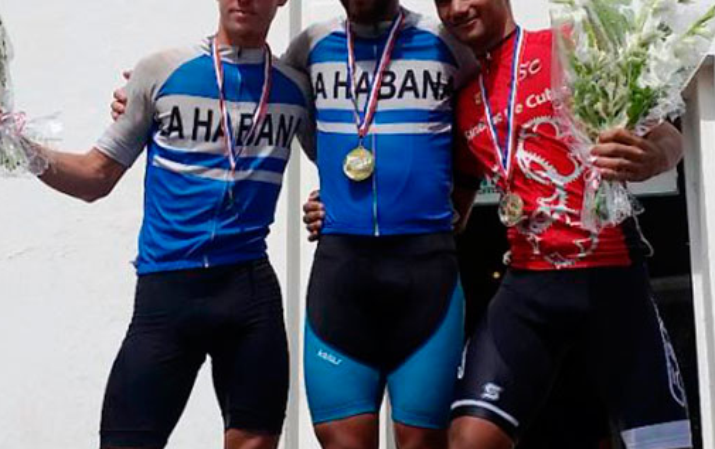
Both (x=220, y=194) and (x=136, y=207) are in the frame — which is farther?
(x=136, y=207)

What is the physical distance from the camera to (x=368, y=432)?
327 centimetres

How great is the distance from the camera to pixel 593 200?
3.01 metres

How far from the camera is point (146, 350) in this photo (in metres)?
3.36

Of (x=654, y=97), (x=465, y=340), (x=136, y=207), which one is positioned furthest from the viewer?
(x=136, y=207)

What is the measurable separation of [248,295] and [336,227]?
0.34 meters

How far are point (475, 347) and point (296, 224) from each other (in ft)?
7.28

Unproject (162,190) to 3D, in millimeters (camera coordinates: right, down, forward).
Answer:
(-605, -106, 3459)

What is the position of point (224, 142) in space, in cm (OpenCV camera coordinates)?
(-41, -25, 342)

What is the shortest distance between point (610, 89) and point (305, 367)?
1239 mm

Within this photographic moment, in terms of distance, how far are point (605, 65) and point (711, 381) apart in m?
2.67

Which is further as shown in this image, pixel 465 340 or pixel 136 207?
pixel 136 207

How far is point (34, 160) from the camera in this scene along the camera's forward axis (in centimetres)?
333

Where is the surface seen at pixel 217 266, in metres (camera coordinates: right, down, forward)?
(-0.42, 0.13, 3.38)

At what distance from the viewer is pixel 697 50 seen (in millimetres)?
2970

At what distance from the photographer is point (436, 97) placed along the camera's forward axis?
341cm

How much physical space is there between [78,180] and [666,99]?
1.81 metres

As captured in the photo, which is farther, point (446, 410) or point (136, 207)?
point (136, 207)

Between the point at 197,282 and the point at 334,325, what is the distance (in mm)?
437

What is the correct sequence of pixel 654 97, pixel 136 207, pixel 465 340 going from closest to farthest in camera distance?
pixel 654 97, pixel 465 340, pixel 136 207

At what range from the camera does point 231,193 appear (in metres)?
3.38

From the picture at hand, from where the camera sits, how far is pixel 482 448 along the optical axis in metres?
3.14

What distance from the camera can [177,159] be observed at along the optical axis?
345 cm
